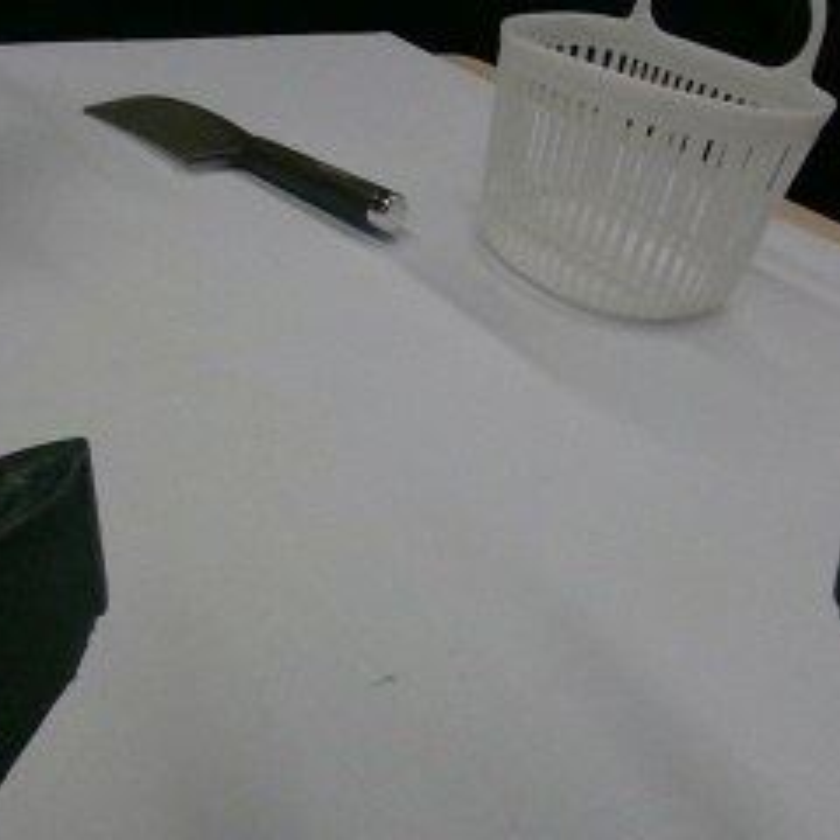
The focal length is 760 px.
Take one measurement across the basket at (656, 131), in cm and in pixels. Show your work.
Actual size ≈ 12.7 cm
Edges: (488, 159), (803, 159)
Size in pixels = 803 − 488 = 315 px
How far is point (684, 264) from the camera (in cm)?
31.1
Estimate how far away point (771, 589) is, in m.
0.217
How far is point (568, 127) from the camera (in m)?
0.294
